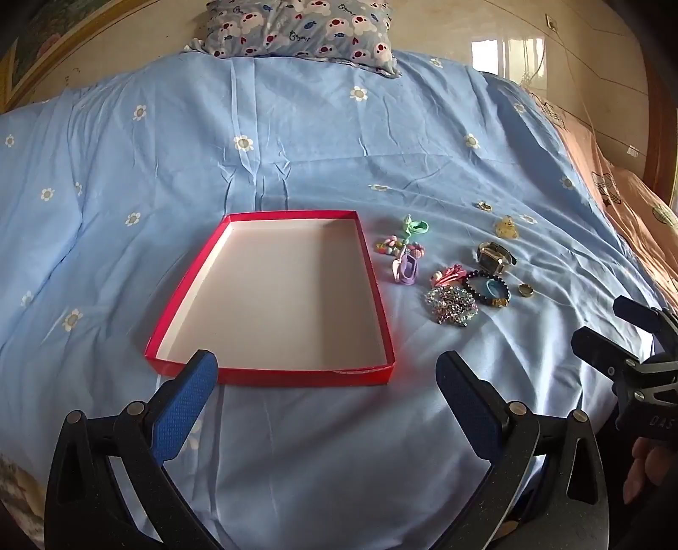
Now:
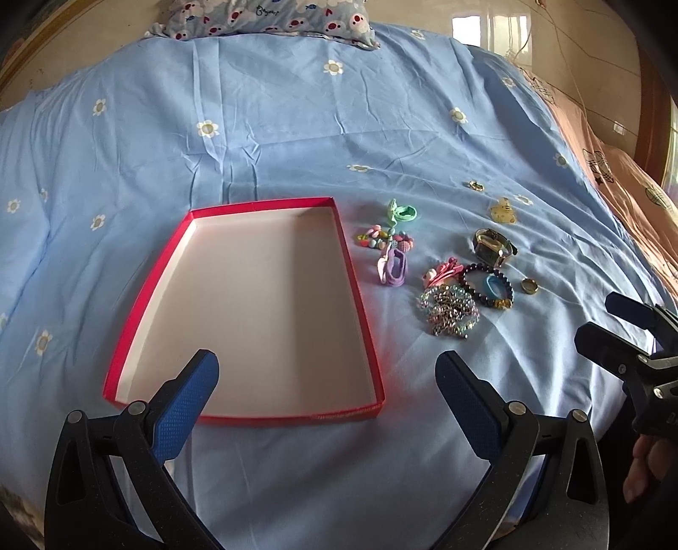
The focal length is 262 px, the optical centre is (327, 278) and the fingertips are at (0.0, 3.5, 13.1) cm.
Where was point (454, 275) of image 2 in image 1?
[458, 279]
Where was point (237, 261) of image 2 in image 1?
[270, 259]
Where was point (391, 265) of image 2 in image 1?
[404, 267]
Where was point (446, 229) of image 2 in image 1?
[454, 242]
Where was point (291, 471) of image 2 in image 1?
[309, 427]
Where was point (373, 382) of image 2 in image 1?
[385, 351]
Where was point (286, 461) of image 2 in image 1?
[306, 417]
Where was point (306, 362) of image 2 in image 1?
[329, 338]
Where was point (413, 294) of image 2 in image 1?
[422, 292]
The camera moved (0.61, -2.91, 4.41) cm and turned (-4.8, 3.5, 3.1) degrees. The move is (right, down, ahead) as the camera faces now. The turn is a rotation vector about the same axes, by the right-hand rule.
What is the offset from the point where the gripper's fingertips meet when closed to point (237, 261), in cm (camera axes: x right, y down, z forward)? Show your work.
Same point in image 1: (270, 259)
Lens distortion: small
Corrected for the turn = (270, 259) rotated by (4.8, -3.5, -3.1) degrees = (251, 240)
Disparity in y = 240 - 261 = -21 px
Pixels from centre = 240 - 278 = -38 px
Depth = (focal length * move down - pixels from centre * move ahead) / disparity = (262 * (-2.91) - (-38) * 4.41) / (-21) = (-762.42 - (-167.58)) / (-21) = -594.84 / (-21) = 28.3 cm
Right of the camera ~ -10.2 cm
Down from the camera ~ -2.0 cm
From the fingertips = (right, down, depth) - fingertips = (-10.2, -2.0, 28.3) - (0.0, 3.5, 13.1) = (-10.2, -5.5, 15.2) cm
Would closing now pinch that exact spot? no
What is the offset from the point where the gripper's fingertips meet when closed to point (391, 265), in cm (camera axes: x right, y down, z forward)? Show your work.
Same point in image 1: (404, 267)
Lens distortion: small
Corrected for the turn = (404, 267) rotated by (4.8, -3.5, -3.1) degrees = (386, 242)
Disparity in y = 242 - 265 = -23 px
Pixels from centre = 242 - 278 = -36 px
Depth = (focal length * move down - pixels from centre * move ahead) / disparity = (262 * (-2.91) - (-36) * 4.41) / (-23) = (-762.42 - (-158.76)) / (-23) = -603.66 / (-23) = 26.2 cm
Right of the camera = (x - centre x) * depth / focal length = (391 - 327) * 26.2 / 262 = 6.4 cm
Down from the camera = (y - centre y) * depth / focal length = (265 - 278) * 26.2 / 262 = -1.3 cm
From the fingertips = (right, down, depth) - fingertips = (6.4, -1.3, 26.2) - (0.0, 3.5, 13.1) = (6.4, -4.8, 13.1) cm
Would closing now pinch that exact spot? no
